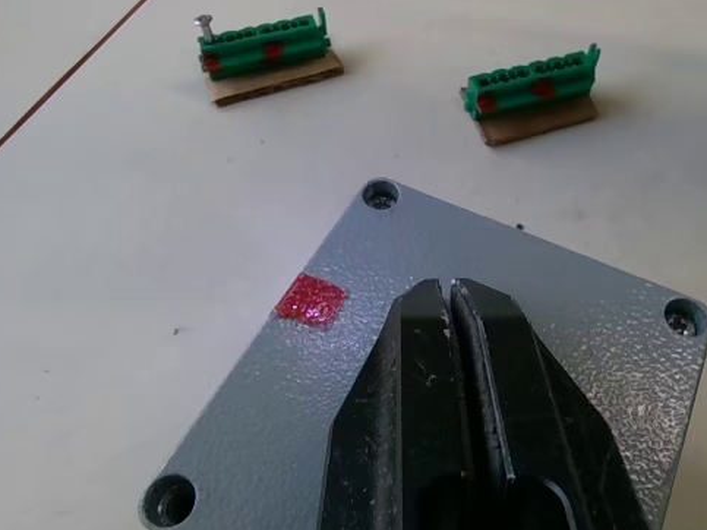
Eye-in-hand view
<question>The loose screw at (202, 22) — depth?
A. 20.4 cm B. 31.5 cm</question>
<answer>A</answer>
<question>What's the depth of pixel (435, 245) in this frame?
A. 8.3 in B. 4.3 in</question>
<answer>B</answer>
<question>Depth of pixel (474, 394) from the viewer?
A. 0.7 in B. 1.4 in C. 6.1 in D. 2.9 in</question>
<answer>D</answer>
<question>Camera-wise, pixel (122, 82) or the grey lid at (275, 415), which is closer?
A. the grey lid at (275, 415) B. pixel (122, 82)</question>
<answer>A</answer>
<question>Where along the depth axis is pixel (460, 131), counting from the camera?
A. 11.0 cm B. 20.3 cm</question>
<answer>B</answer>
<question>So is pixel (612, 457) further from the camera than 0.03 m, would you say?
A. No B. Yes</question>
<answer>B</answer>
